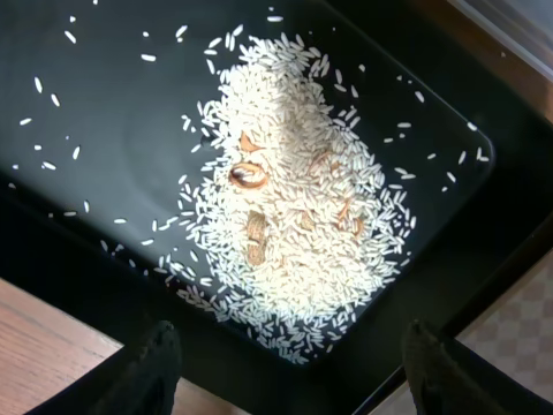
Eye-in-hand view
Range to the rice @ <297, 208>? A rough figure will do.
about 19 centimetres
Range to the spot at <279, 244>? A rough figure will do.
about 20 centimetres
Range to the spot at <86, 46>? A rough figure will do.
about 17 centimetres
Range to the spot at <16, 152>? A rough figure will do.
about 19 centimetres
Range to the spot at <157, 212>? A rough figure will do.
about 20 centimetres
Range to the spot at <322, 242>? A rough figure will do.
about 19 centimetres
